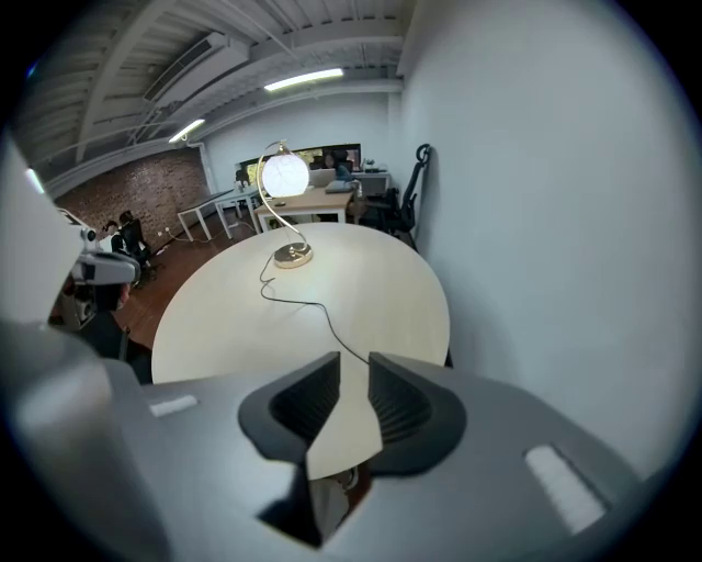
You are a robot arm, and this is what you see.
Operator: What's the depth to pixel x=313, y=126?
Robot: 276.5 centimetres.
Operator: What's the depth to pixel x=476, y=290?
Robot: 68.8 centimetres.
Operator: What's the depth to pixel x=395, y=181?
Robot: 281.1 centimetres.
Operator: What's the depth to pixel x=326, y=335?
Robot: 36.5 centimetres.
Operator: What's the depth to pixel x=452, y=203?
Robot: 91.7 centimetres.
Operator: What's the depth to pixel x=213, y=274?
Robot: 56.5 centimetres.
